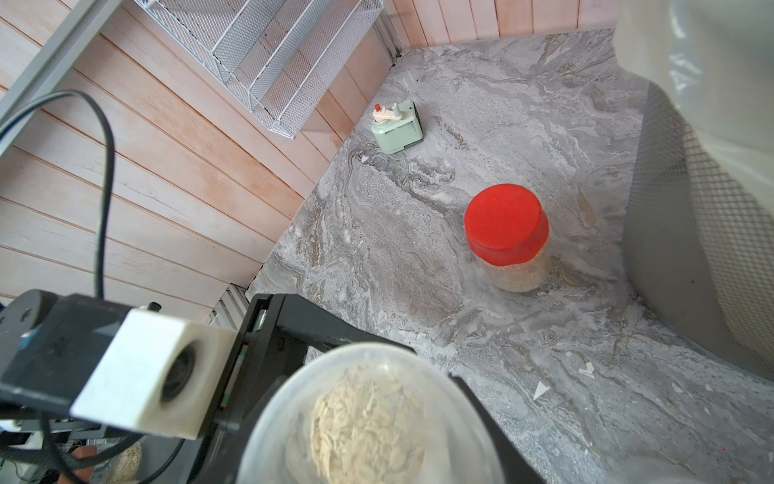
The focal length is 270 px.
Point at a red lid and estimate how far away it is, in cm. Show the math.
Location: (506, 220)
Opposite edges: (500, 184), (513, 263)
Span in the image = sqrt((513 - 500)^2 + (263 - 184)^2) = 80 px
Real span ≈ 7.0 cm
Distance = focal length * real span / span in the image = 270 * 7.0 / 80 = 23.6 cm
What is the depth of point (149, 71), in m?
0.464
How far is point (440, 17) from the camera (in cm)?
58.3
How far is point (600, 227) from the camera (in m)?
0.314
